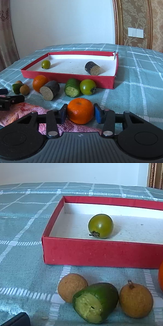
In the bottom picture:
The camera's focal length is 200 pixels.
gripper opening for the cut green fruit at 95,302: 3.6 centimeters
